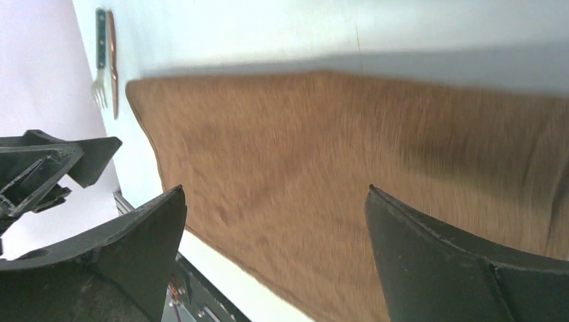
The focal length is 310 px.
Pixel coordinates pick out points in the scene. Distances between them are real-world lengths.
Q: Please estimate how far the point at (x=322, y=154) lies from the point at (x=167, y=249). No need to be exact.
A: Roughly 5 inches.
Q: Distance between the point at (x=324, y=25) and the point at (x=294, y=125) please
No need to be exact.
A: Roughly 3 inches.
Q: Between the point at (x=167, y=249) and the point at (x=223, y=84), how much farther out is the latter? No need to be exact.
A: Roughly 7 inches.
